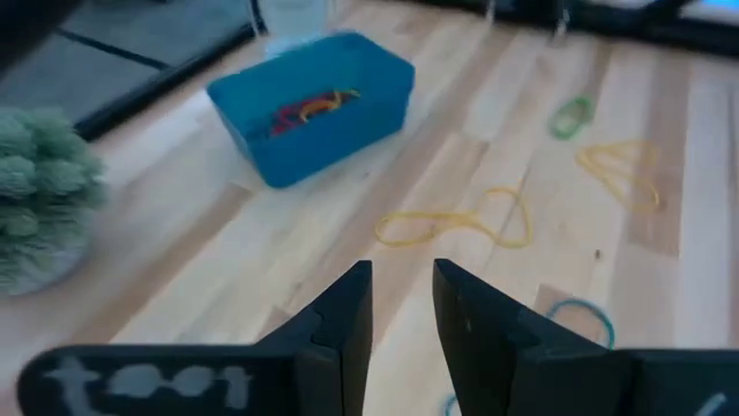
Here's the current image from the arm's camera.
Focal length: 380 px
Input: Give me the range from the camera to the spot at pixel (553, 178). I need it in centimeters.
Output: Along the camera's viewing axis, the spot at pixel (553, 178) is 36.3 centimeters out.
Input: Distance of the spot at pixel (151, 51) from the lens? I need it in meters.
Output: Along the camera's viewing axis, the spot at pixel (151, 51) is 2.350 meters out.
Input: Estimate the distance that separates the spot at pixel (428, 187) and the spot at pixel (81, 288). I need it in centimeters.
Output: Between the spot at pixel (428, 187) and the spot at pixel (81, 288), the distance is 31.3 centimeters.
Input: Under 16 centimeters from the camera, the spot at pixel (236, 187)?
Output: No.
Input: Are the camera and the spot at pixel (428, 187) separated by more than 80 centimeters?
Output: No.
